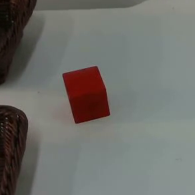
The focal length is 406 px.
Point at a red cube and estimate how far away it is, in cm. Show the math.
Position in the image: (86, 94)
Opposite edges: (80, 70), (93, 119)
Apparent size = √((93 - 80)² + (119 - 70)²) = 51 px
Physical size ≈ 6.7 cm
Depth = focal length · physical size / apparent size = 406 · 6.7 / 51 = 53.3 cm
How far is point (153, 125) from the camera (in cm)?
53.6
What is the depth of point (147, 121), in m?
0.543
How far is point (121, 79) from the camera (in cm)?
60.0
